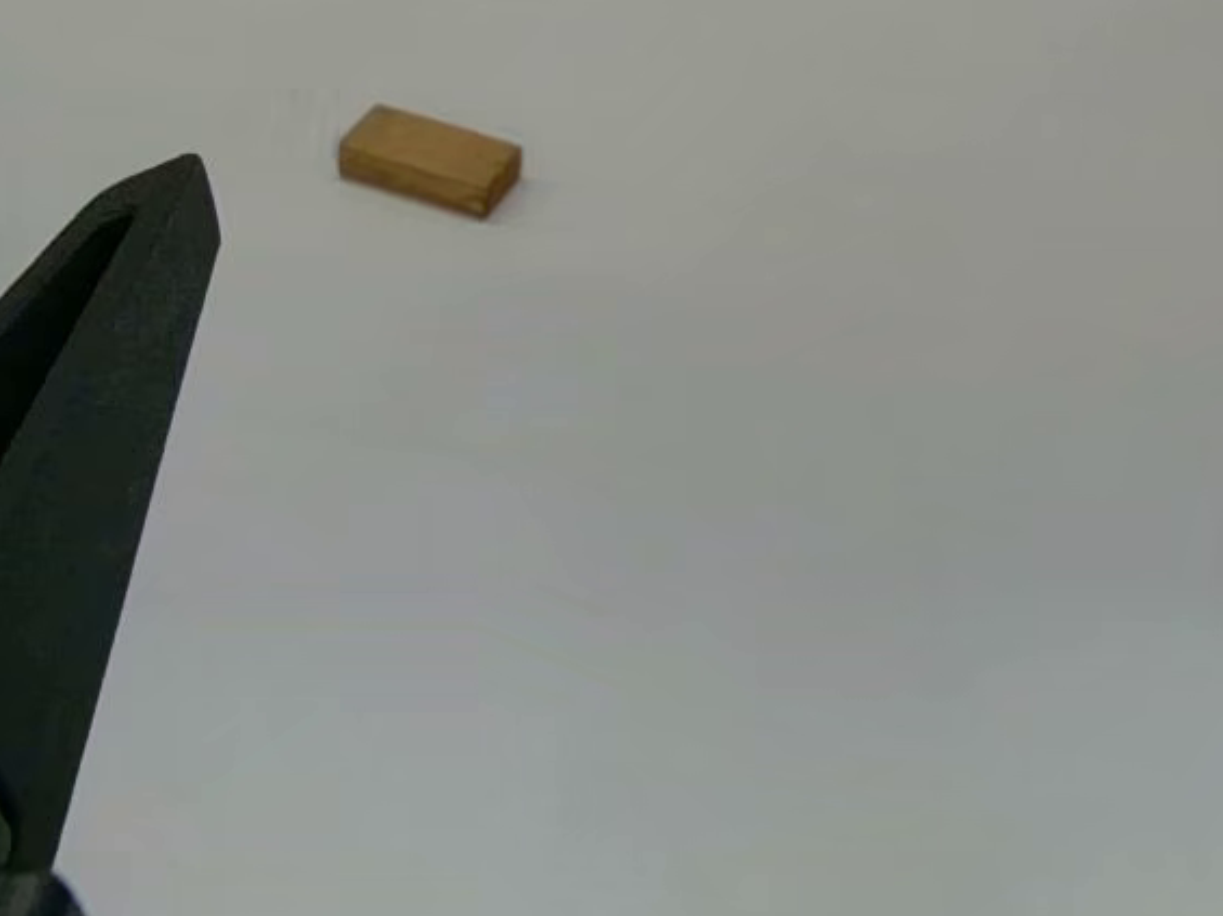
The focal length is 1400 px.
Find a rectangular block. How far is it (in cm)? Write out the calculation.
Position in the image: (427, 161)
Edge pixels: (345, 135), (513, 186)
Apparent size = √((513 − 345)² + (186 − 135)²) = 176 px
True size ≈ 6.1 cm
Distance from the camera = focal length × true size ÷ apparent size = 1400 × 6.1 ÷ 176 = 48.5 cm
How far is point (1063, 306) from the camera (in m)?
0.451
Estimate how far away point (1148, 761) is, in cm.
32.8
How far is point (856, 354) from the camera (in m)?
0.430
